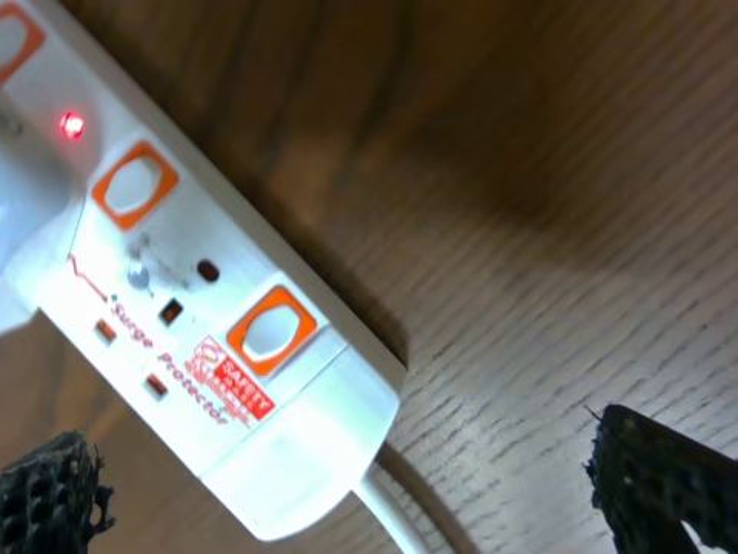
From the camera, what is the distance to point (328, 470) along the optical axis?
0.13 m

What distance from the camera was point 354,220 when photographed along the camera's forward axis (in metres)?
0.14

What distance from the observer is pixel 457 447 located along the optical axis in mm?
153

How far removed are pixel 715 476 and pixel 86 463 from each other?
10.1cm

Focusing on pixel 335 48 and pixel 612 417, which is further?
pixel 335 48

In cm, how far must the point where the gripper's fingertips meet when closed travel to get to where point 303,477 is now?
4.6

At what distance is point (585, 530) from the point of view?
0.15m

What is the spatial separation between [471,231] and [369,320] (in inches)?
1.54

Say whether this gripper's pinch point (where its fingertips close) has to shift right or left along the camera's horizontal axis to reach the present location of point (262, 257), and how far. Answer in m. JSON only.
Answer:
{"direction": "left", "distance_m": 0.020}

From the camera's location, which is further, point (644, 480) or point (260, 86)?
point (260, 86)

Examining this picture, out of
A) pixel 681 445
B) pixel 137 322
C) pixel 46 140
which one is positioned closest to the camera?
pixel 681 445

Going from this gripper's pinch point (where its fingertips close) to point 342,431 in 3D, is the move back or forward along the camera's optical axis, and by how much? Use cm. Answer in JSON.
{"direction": "forward", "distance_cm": 3.5}

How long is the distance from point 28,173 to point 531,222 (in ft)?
0.40

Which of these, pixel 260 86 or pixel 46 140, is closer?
pixel 46 140

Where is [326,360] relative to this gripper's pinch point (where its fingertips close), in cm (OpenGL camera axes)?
(-0.3, 1.2, -3.7)

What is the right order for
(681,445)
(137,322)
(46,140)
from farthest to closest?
(137,322)
(46,140)
(681,445)

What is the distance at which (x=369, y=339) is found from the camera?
0.14 metres

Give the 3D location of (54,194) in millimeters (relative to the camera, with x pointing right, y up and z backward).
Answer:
(-75, 20, -113)

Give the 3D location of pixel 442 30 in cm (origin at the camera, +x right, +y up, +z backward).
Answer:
(1.8, 6.1, -12.5)

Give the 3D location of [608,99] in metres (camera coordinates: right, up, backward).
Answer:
(0.056, 0.042, -0.122)

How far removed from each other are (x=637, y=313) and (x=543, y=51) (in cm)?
6.9

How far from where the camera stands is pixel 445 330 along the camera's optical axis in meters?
0.14

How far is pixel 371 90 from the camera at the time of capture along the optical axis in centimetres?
13.2

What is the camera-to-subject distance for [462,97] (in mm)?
128

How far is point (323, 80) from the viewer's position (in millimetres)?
134

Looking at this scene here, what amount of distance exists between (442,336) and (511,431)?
34 mm

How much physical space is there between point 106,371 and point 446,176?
114 mm
